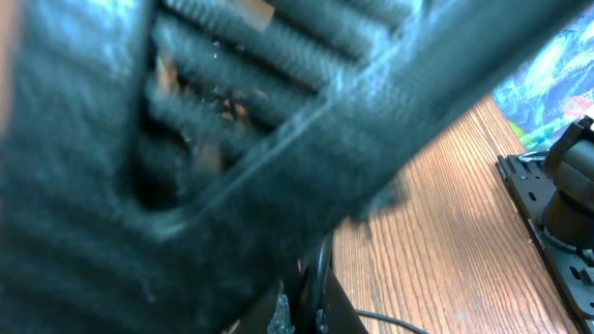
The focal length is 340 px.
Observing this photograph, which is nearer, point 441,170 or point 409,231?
point 409,231

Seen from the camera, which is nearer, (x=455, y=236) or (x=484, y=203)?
(x=455, y=236)

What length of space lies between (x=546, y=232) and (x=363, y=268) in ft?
0.71

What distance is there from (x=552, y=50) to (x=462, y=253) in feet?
2.21

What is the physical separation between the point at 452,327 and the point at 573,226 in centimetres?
16.9

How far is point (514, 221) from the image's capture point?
434 mm

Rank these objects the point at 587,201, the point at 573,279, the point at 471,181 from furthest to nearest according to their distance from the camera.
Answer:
the point at 471,181, the point at 573,279, the point at 587,201

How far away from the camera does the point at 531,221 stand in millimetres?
404

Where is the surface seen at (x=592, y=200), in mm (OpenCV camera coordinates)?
(274, 31, 300)

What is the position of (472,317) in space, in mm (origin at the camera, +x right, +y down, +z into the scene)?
(188, 162, 353)

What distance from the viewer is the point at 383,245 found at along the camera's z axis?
1.417 ft

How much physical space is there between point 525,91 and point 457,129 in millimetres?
428

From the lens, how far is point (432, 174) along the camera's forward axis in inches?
20.28

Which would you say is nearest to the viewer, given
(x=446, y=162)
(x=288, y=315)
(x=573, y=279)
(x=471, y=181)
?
(x=288, y=315)

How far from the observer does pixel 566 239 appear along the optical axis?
361mm

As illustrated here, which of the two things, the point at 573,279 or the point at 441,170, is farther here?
the point at 441,170

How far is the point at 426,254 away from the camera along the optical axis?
41.4 centimetres

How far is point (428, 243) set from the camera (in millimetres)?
426

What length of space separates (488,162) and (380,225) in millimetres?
217

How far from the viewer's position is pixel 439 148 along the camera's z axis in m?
0.56

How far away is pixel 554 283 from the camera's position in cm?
36.8

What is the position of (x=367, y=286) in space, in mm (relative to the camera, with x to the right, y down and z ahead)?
(84, 141, 394)
